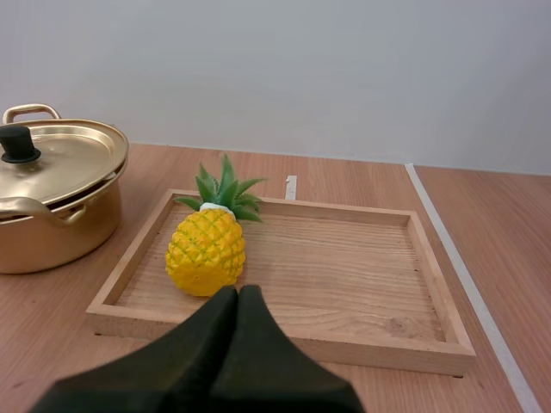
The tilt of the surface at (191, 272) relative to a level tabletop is 88 deg.
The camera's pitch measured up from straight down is 54 deg.
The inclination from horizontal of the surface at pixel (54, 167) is 8 deg.
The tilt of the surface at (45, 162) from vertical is 84 deg.
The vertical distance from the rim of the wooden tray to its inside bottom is 0.6 in.
